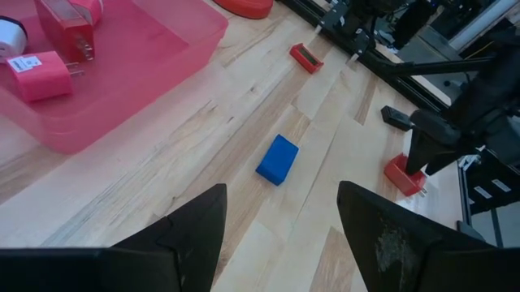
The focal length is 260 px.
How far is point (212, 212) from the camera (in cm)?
8.2
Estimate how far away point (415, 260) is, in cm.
6.1
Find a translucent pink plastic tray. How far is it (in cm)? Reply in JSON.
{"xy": [158, 36], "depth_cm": 38.0}
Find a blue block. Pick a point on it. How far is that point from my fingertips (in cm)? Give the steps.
Where the fingertips would meet: pixel (286, 194), depth: about 11.0 cm
Blue block: pixel (275, 165), depth: about 32.3 cm
Forward = object depth - fingertip depth = 32.3 - 11.0 = 21.3 cm
Right of the fingertips: about 0.6 cm
Down from the fingertips: about 0.2 cm
Straight-line distance = sqrt(forward^2 + right^2 + down^2) = sqrt(21.3^2 + 0.6^2 + 0.2^2) = 21.3 cm
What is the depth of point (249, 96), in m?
0.396
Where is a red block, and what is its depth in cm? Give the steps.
Pixel: (409, 183)
Edges: (390, 160), (420, 190)
Size in the image = sqrt((420 - 390)^2 + (190 - 160)^2) = 42 px
Real size: about 6.6 cm
Distance = focal length * real size / size in the image = 260 * 6.6 / 42 = 40.9 cm
